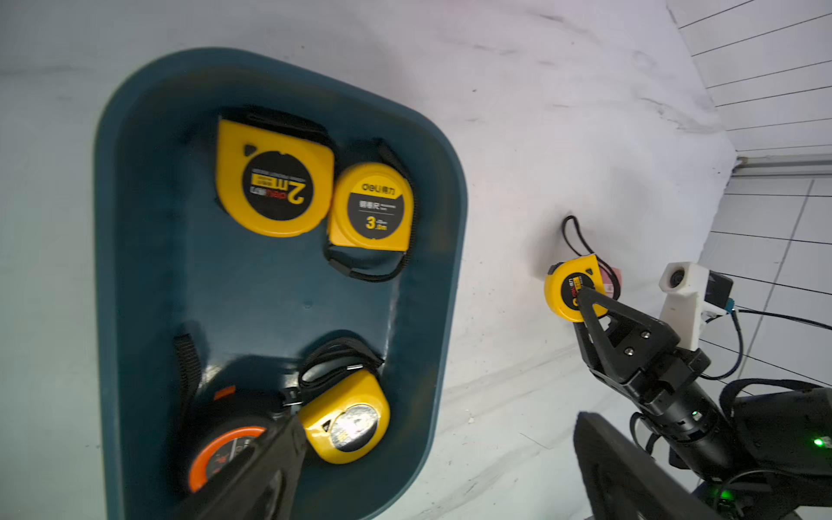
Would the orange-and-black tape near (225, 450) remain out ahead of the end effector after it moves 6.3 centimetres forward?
No
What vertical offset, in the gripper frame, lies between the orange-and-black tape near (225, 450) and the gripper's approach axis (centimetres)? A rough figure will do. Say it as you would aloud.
Eight centimetres down
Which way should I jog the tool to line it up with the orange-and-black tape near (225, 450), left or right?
Left
